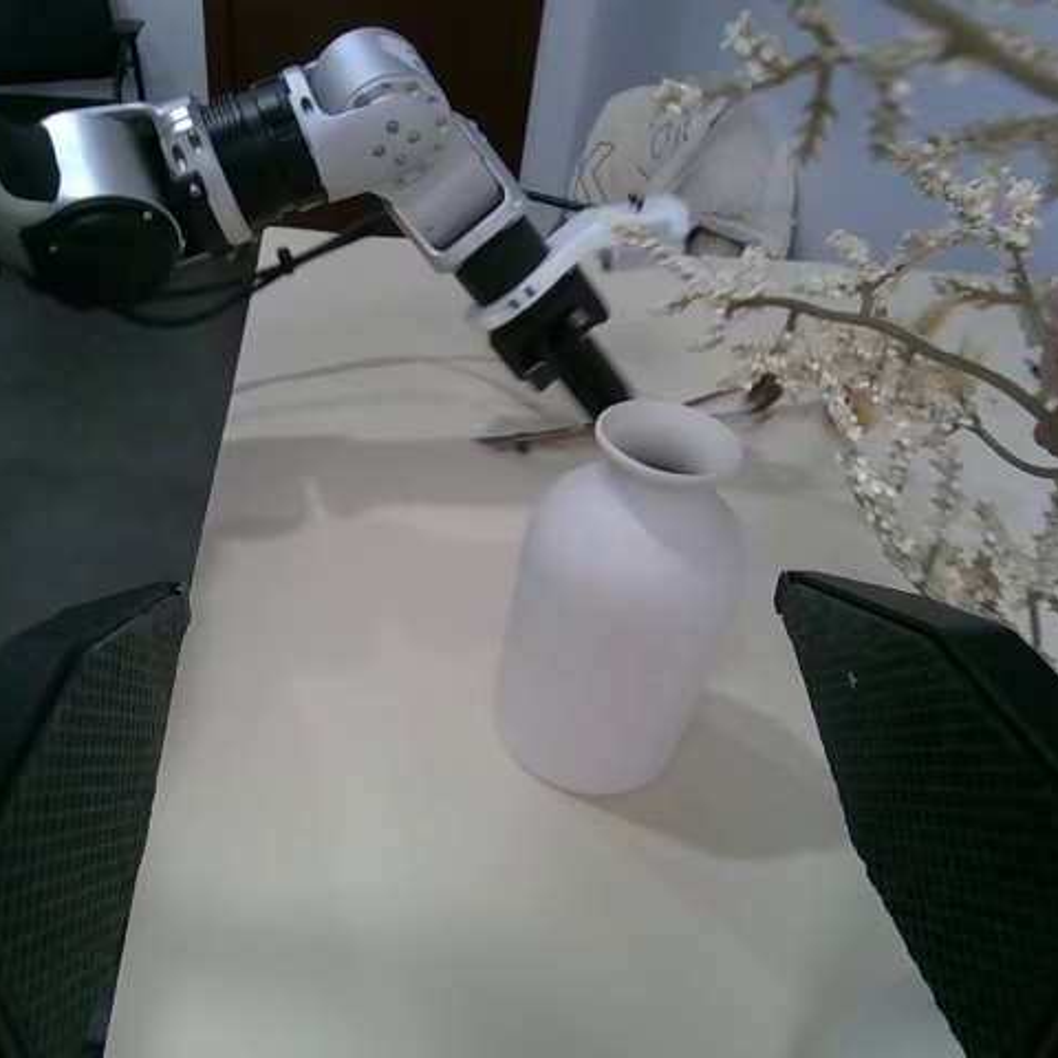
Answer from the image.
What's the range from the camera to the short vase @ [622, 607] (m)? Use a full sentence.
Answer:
The camera is separated from the short vase @ [622, 607] by 0.275 meters.
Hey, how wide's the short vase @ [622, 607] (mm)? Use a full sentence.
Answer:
From the image, the width of the short vase @ [622, 607] is estimated at 74 millimeters.
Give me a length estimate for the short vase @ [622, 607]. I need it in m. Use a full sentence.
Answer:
The physical length of the short vase @ [622, 607] comes to roughly 0.145 meters.
